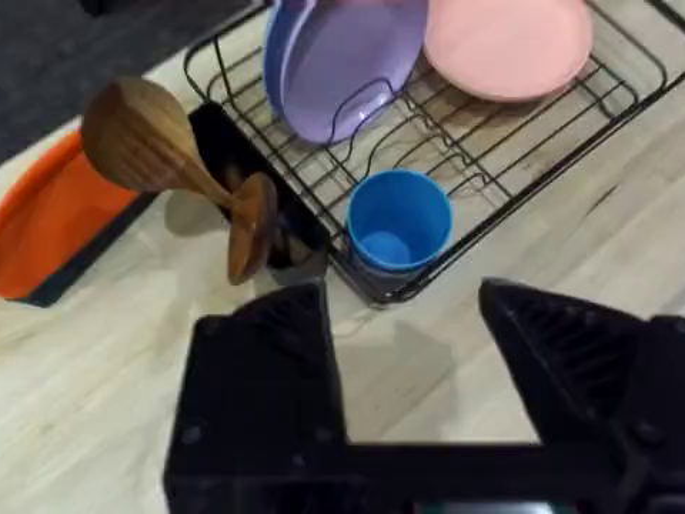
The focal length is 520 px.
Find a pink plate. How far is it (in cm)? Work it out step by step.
Position in the image: (511, 42)
Endpoints: (424, 51), (590, 51)
Span in the image = 590 - 424 = 166 px
True span: about 16.8 cm
Distance from the camera = focal length * true span / span in the image = 520 * 16.8 / 166 = 52.6 cm
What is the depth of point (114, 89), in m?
0.323
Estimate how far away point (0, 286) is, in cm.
45.6
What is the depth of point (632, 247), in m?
0.517
